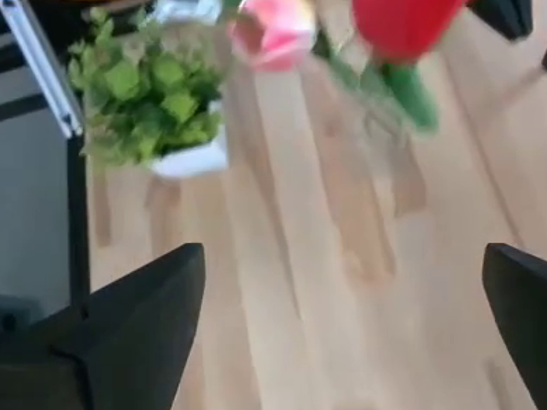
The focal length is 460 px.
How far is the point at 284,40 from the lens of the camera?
186mm

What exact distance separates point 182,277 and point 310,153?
342 mm

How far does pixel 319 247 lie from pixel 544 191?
19.6 centimetres

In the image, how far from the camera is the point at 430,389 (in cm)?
34.7

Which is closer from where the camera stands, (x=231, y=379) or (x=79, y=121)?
(x=231, y=379)

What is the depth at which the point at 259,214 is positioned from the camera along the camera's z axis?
419 millimetres

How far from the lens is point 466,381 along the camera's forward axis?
0.343 m

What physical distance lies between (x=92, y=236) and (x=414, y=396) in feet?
1.057

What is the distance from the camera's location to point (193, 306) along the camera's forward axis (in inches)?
3.92

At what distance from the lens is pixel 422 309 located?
0.363m

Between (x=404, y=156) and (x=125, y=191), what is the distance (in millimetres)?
268

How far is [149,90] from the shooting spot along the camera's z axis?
31.1cm

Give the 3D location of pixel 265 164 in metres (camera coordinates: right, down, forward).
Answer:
(-0.007, -0.038, 0.432)

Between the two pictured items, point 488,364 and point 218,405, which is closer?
point 488,364

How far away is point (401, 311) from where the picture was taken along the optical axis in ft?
1.204

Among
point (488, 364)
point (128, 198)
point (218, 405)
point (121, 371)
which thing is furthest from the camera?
point (128, 198)

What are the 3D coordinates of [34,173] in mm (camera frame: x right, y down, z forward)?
(-773, -104, 1544)

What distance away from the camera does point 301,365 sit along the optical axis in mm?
373

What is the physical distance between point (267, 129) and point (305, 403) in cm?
24.4

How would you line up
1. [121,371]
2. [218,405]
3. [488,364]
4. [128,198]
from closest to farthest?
1. [121,371]
2. [488,364]
3. [218,405]
4. [128,198]

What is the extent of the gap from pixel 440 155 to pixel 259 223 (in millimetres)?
173

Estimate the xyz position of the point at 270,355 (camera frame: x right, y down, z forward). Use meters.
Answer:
(-0.002, 0.124, 0.381)

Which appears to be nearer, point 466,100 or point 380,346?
point 380,346
